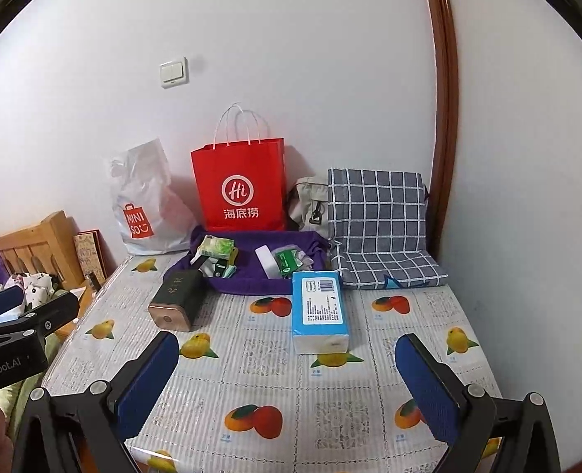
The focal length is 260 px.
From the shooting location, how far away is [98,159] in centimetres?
70.9

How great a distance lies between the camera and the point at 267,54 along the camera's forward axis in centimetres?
58.7

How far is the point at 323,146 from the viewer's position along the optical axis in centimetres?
71.6

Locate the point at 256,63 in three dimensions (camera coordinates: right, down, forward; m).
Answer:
(-0.096, -0.497, 0.599)

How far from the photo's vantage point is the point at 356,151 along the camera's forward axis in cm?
71.9

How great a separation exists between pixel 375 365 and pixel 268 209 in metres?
0.465

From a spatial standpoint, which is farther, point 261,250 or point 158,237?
point 158,237

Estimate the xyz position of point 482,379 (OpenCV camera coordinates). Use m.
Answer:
(0.339, 0.237, 0.297)

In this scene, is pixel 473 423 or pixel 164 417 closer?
pixel 473 423

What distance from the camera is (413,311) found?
0.464 meters

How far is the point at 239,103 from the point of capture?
2.153 feet

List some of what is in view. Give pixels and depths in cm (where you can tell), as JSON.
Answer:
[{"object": "purple cloth bag", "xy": [258, 269]}, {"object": "blue tissue pack", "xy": [320, 309], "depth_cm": 40.9}, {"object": "dark green box", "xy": [175, 302], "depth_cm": 42.4}, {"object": "fruit-print table", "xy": [324, 397], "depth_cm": 32.0}]

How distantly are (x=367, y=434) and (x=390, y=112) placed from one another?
0.778m

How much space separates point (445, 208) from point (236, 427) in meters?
0.821

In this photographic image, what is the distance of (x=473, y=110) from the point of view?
1.657 feet

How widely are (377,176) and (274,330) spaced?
44.3cm

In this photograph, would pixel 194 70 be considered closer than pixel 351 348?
No

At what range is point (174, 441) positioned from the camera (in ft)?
0.807
